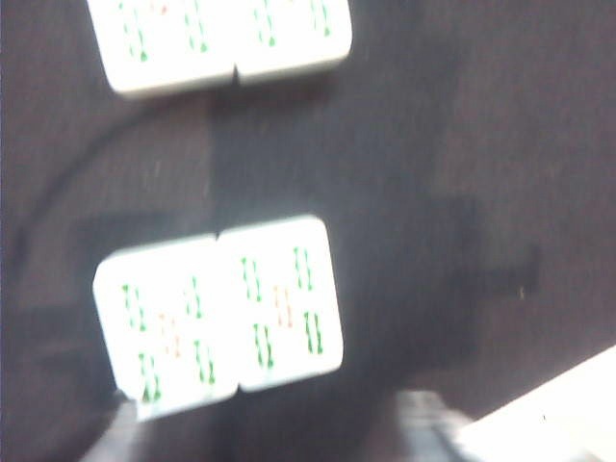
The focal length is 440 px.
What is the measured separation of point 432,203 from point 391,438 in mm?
94

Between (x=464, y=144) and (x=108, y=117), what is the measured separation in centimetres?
12.1

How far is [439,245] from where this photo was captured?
6.48 inches

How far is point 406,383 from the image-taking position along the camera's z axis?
6.74 inches

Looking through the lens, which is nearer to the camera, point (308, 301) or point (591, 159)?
point (308, 301)

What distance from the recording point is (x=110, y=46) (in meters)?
0.116

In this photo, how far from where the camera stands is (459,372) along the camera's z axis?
17.5 centimetres

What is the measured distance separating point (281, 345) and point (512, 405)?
0.111 m

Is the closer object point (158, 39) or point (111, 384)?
point (158, 39)

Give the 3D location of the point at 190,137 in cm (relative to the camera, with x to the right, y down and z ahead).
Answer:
(-4.1, -3.1, 14.2)

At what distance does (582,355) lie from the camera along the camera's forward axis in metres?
0.186

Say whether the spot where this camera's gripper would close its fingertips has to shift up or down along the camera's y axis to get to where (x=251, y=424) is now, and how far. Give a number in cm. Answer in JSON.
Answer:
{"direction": "down", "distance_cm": 3.3}

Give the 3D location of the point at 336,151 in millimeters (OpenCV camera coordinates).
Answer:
(7, -28, 152)

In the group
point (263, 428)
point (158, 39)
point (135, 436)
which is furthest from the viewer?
point (263, 428)

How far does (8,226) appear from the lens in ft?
0.446

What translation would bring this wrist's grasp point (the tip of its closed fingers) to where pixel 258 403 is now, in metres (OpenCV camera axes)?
(-0.012, 0.025, 0.066)

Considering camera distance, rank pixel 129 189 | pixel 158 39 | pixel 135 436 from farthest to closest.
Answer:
pixel 129 189
pixel 158 39
pixel 135 436

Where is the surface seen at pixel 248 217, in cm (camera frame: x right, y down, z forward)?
(-2.3, -0.5, 15.0)

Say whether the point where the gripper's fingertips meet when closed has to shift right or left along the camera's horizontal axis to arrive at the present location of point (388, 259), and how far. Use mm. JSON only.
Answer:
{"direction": "right", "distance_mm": 36}

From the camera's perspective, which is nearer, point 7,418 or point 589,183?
point 7,418

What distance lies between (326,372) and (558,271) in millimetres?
101

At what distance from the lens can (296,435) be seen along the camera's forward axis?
16.5 centimetres

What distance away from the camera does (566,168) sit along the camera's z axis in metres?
0.170

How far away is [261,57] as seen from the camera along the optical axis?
0.123 m

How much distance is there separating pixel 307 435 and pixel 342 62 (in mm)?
136

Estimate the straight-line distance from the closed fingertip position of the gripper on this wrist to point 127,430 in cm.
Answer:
2.9
